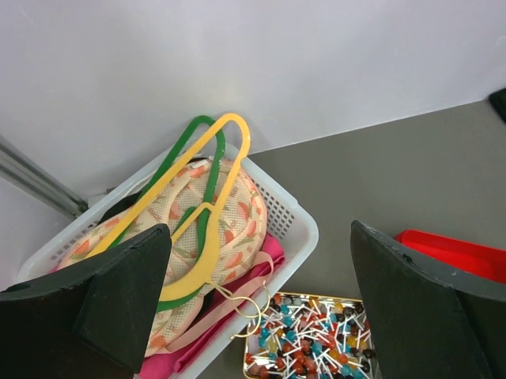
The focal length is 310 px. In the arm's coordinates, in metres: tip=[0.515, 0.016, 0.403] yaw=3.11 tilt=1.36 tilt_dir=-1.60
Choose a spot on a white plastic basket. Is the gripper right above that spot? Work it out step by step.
White plastic basket: pixel (292, 225)
Spot straight below the gripper: (260, 305)
Offset right in the image ≈ 0.048 m
Offset up in the image ≈ 0.118 m
Image right, in the arm's axes = (cos(yaw), sin(yaw)) = (cos(3.11), sin(3.11)) = (-1.000, 0.032)
Image up, in the arm's axes = (-sin(yaw), cos(yaw)) = (-0.032, -1.000)
Move = offset right × image right + offset up × image up = 0.048 × (-1.000, 0.032) + 0.118 × (-0.032, -1.000) = (-0.052, -0.116) m
New position = tip + move = (0.515, 0.016) + (-0.052, -0.116) = (0.463, -0.100) m
Length of the move = √((-0.052)² + (-0.116)²) = 0.127 m
Lined up (within 0.02 m)? 0.127 ≥ 0.02, so no
